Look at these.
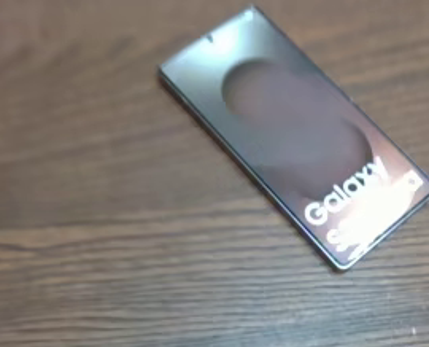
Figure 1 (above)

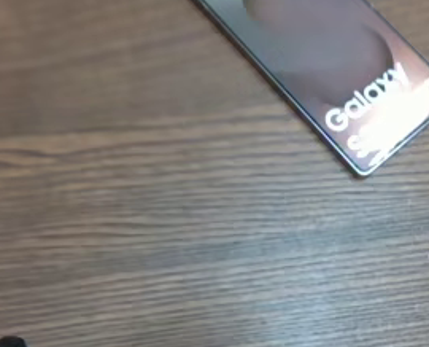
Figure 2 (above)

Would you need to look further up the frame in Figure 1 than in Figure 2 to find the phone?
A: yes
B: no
B
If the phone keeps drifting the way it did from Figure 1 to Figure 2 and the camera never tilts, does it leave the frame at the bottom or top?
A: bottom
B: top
B
